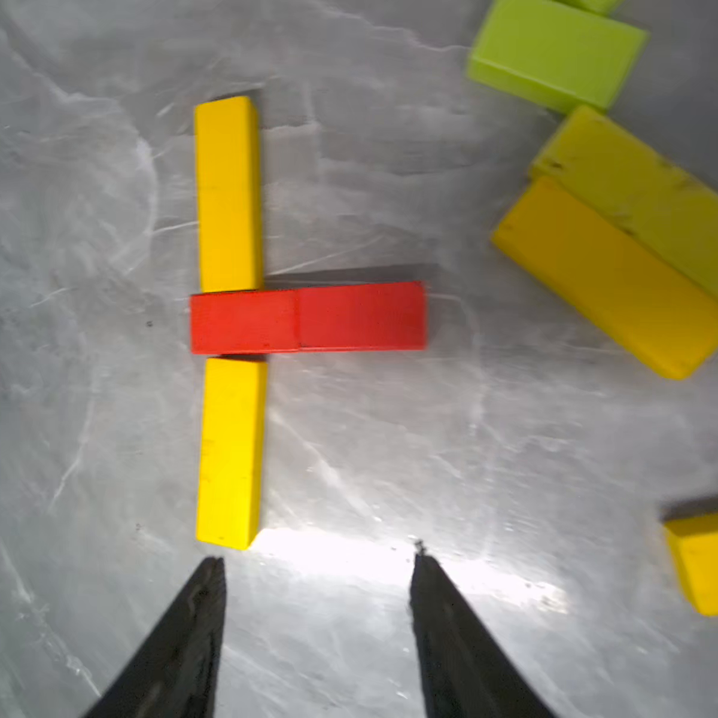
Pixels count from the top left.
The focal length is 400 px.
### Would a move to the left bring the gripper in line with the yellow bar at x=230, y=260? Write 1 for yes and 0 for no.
1

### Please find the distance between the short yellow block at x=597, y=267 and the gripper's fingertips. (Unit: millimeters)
163 millimeters away.

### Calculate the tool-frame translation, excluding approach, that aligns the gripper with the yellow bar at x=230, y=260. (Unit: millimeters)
Move the gripper 37 millimeters left and 36 millimeters up.

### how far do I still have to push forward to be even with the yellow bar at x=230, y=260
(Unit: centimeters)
Roughly 14.0 centimeters ahead of the tips.

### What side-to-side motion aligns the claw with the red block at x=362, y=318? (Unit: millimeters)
Best guess: 27 millimeters right.

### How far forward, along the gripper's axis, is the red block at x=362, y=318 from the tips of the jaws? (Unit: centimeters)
The red block at x=362, y=318 is 11.2 centimeters ahead.

